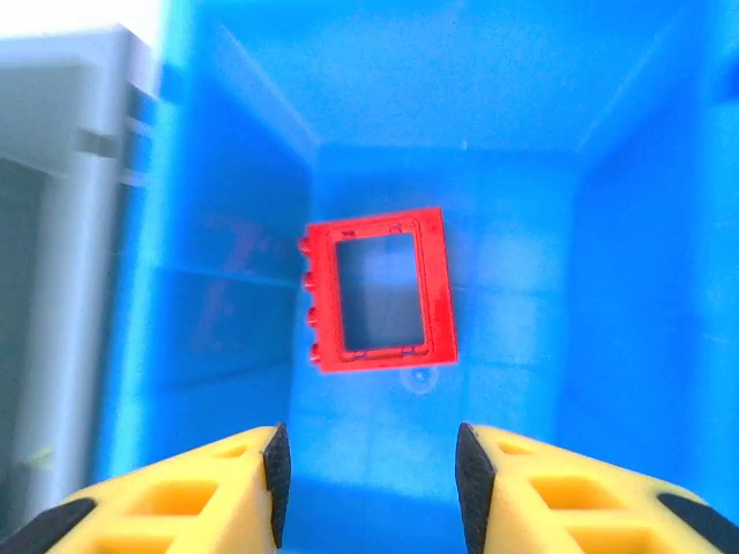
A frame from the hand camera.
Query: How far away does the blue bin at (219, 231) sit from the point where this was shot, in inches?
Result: 5.9 inches
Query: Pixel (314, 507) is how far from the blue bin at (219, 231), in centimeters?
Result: 14.7 centimeters
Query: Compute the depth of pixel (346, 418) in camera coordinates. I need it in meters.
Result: 0.219 meters
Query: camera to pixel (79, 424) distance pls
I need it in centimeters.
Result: 12.0 centimeters
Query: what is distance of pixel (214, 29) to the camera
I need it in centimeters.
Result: 13.5 centimeters
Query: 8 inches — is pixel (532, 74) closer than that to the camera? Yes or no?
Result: yes
